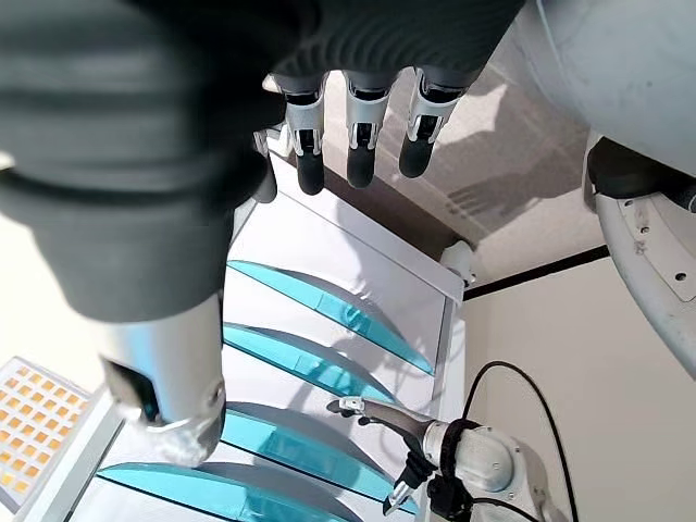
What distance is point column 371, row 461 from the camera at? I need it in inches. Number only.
22.4
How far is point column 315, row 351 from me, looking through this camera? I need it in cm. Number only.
58.2
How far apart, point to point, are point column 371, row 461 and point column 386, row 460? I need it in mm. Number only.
32
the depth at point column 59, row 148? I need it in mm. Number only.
41
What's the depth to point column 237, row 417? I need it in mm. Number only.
490
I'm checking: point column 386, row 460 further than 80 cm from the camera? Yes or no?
No.
